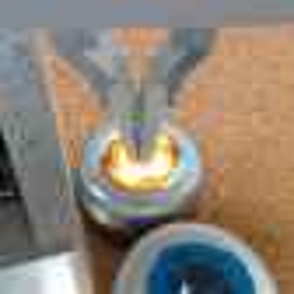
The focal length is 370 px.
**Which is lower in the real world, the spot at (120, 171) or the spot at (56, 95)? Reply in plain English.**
It's the spot at (56, 95).

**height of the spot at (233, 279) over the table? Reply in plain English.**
Its height is 4.5 cm.

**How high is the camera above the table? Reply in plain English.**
It's 18.3 cm up.

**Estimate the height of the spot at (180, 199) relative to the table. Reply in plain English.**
Its height is 3.4 cm.

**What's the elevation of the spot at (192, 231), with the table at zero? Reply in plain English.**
Its height is 4.0 cm.

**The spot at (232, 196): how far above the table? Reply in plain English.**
Its height is 0.0 cm.

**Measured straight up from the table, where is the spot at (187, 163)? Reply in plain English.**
Its height is 3.9 cm.

